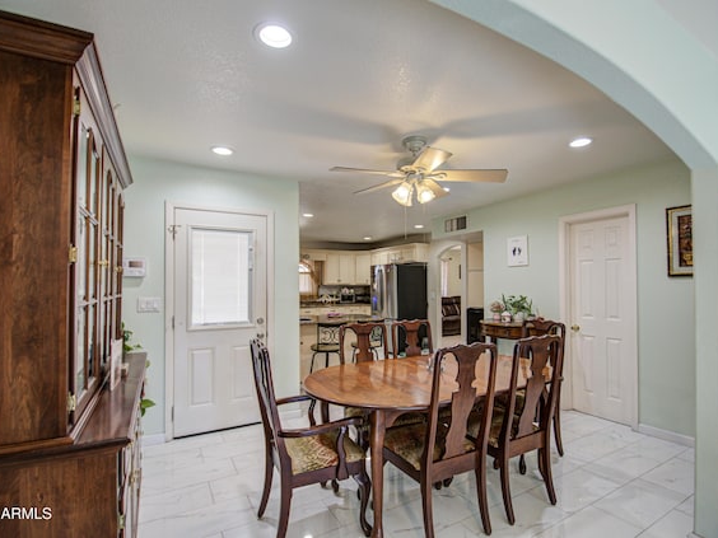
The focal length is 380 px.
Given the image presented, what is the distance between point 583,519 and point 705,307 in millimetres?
1331

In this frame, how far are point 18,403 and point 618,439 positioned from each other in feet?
13.0

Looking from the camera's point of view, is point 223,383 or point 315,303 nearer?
point 223,383

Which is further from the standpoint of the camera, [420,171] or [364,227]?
[364,227]

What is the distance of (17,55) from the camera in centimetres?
106

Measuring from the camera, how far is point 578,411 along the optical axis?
155 inches

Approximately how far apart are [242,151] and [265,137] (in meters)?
0.39

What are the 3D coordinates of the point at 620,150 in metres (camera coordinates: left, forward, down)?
(-2.08, 2.95, -0.94)

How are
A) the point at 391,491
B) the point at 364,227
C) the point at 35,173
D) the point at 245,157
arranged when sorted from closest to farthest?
1. the point at 35,173
2. the point at 391,491
3. the point at 245,157
4. the point at 364,227

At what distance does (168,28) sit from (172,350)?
2.58m

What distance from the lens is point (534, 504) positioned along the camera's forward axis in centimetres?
226

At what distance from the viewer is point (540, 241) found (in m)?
4.23

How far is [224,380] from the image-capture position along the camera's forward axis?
354 centimetres

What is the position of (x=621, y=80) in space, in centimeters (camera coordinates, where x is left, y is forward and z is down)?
(-100, 141, -72)

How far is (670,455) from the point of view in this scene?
9.44 ft

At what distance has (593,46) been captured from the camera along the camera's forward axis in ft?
4.14

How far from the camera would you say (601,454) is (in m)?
2.91

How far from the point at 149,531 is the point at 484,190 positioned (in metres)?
4.02

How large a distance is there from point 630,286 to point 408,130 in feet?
8.57

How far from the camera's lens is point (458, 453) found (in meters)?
2.00

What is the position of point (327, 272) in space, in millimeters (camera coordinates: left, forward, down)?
(710, 8789, 86)

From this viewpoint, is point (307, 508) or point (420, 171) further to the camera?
point (420, 171)

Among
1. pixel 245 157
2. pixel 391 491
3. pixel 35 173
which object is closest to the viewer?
pixel 35 173
